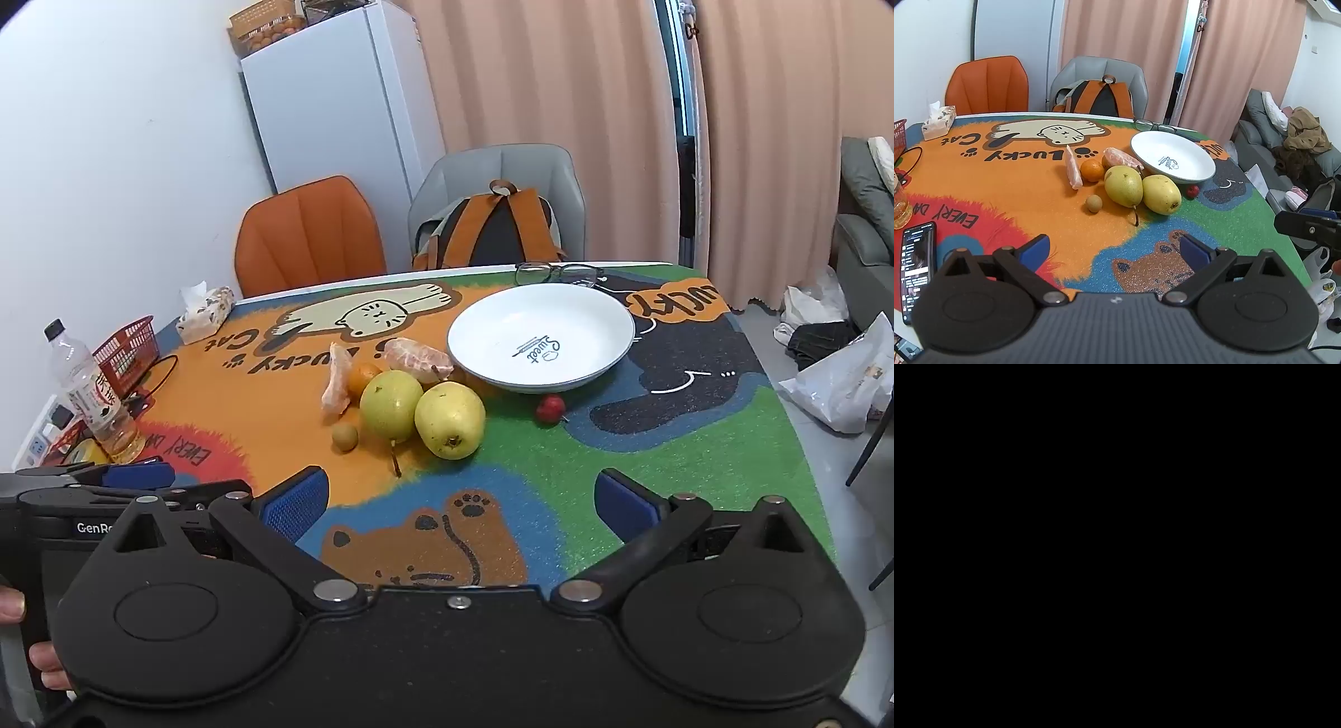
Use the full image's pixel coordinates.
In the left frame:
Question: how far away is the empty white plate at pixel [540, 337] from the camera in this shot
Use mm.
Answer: 489 millimetres.

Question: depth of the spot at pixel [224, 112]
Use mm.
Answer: 1013 millimetres.

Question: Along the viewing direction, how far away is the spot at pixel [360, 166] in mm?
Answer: 1196 millimetres.

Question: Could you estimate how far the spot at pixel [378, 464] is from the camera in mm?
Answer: 382 millimetres.

